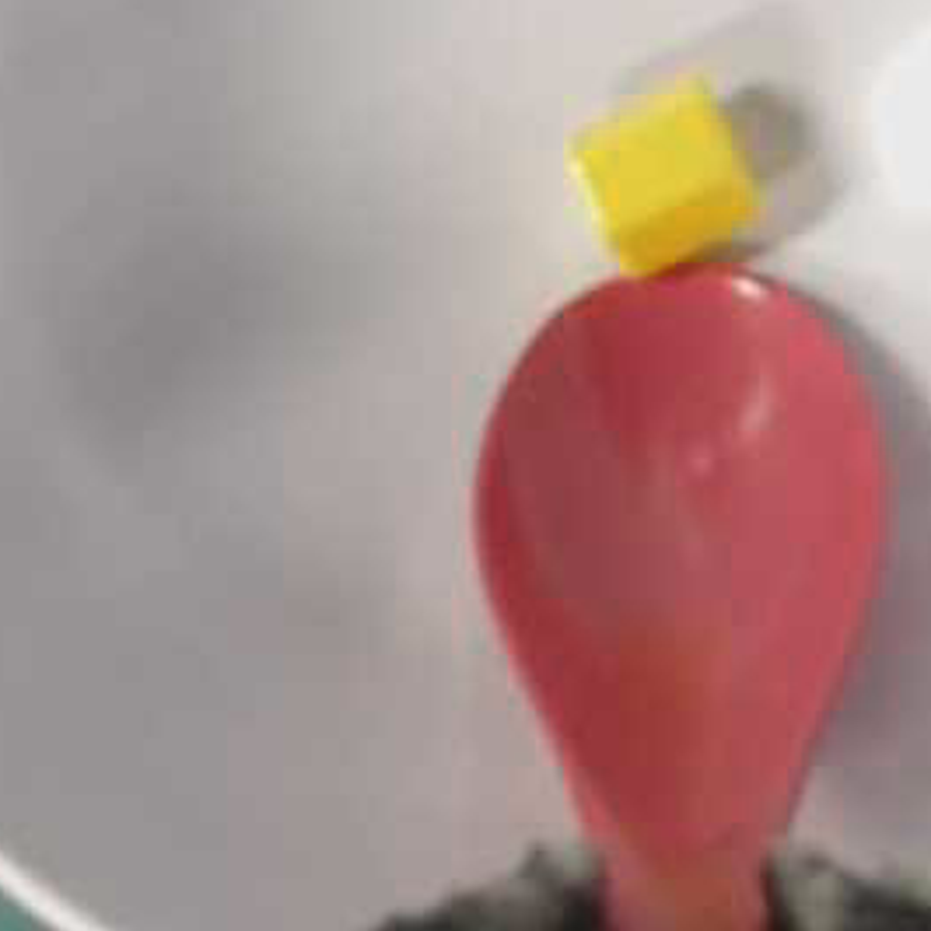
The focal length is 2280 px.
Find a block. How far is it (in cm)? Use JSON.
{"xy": [663, 180], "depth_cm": 20.2}
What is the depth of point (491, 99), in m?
0.218
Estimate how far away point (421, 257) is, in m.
0.220
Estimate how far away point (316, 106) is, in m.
0.214
